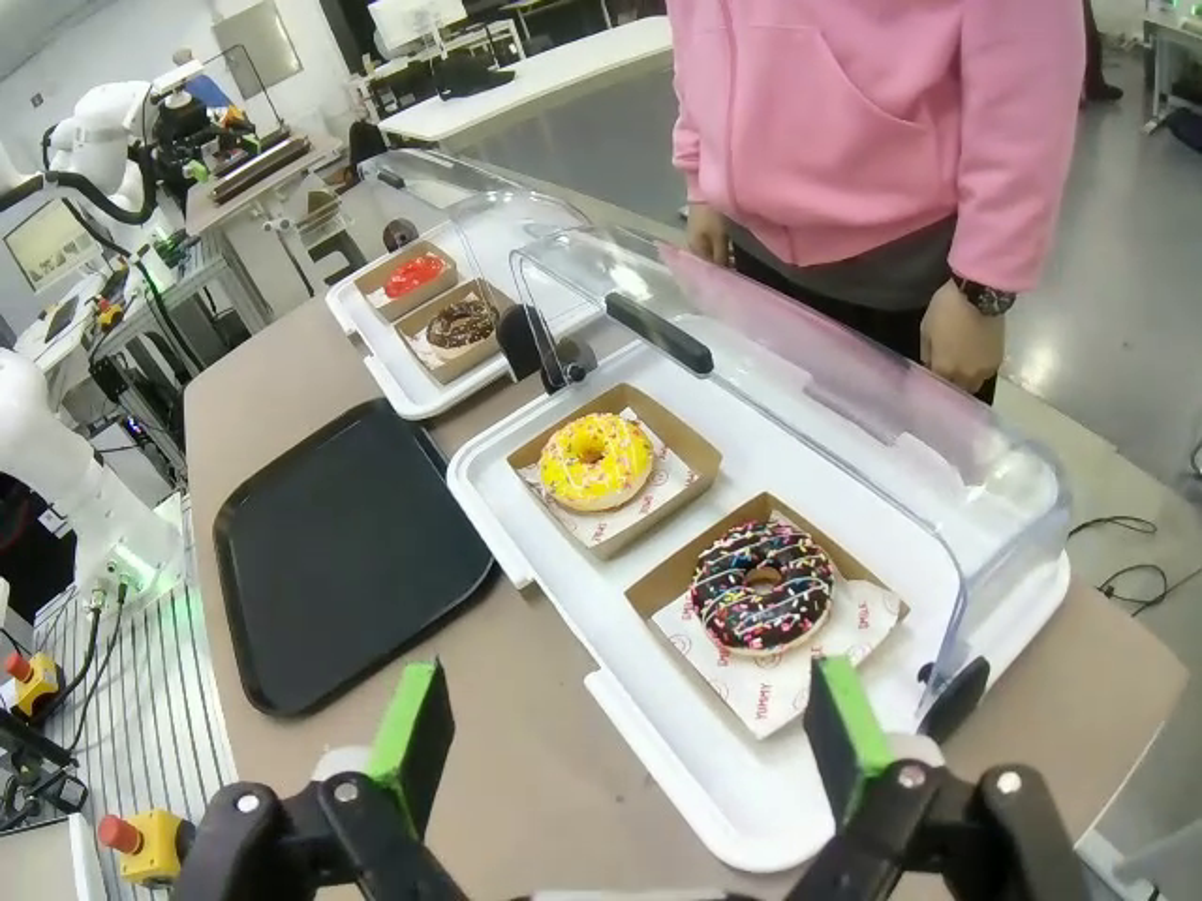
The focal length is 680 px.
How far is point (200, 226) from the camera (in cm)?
165.5
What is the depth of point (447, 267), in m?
0.895
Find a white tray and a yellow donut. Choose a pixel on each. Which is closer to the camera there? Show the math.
White tray: at (748, 796), depth ≈ 35.9 cm
Yellow donut: at (594, 464), depth ≈ 54.3 cm
Compare the depths: 35.9 < 54.3
Closer to the camera: white tray
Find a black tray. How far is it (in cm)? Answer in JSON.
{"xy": [348, 549], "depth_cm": 60.8}
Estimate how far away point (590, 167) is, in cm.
302.8
